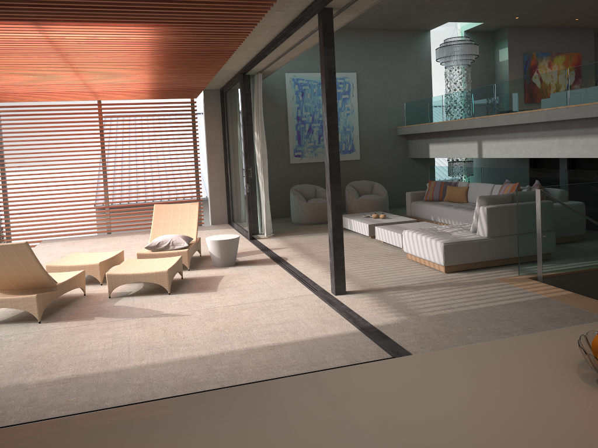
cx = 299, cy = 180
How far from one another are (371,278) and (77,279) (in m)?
3.33

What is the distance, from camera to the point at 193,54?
6273 millimetres

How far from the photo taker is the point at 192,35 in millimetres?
5269

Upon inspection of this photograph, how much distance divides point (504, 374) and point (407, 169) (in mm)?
11499

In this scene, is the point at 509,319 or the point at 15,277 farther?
the point at 15,277

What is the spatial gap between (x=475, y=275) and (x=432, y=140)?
6109mm

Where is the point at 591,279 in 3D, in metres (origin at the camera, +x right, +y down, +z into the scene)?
(3.37, 1.14, 5.93)

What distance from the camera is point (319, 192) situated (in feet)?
36.3

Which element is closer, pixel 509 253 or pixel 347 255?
pixel 509 253

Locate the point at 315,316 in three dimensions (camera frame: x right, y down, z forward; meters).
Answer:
(0.15, 1.26, 4.80)

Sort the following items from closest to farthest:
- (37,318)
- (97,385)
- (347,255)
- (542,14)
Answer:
(97,385) → (37,318) → (347,255) → (542,14)

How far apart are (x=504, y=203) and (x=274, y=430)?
5757 mm

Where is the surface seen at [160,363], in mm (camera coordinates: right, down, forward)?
(-1047, 1378, 3895)

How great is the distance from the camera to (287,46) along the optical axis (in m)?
7.07

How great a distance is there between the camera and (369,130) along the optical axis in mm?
12329

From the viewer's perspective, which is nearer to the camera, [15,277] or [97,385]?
[97,385]

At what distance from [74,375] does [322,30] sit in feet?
12.4

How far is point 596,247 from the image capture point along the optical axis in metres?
6.07

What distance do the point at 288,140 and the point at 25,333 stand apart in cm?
776

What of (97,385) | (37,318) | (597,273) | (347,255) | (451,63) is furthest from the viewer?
(451,63)

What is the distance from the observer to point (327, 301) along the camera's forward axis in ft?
16.9

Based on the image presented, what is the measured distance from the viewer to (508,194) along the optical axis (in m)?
6.36

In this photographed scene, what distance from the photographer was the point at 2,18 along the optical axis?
431cm
